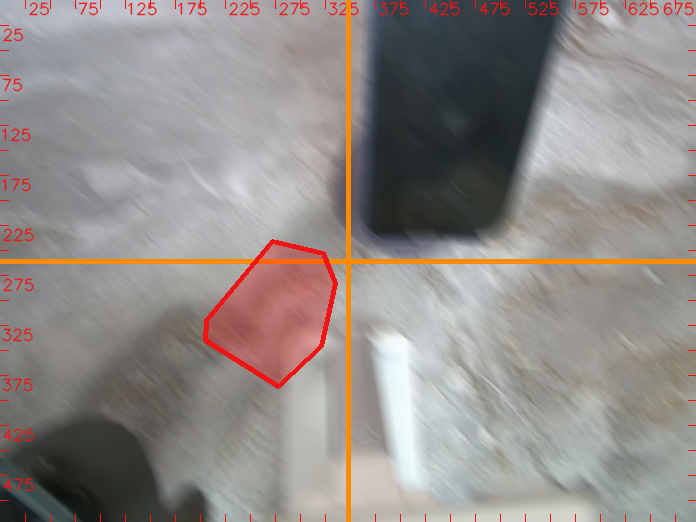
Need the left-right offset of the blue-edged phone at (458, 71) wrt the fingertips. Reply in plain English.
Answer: The side-to-side move that centers the gripper on the blue-edged phone at (458, 71) is 3.5cm to the right.
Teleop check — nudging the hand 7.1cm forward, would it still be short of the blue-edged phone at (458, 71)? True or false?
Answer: True
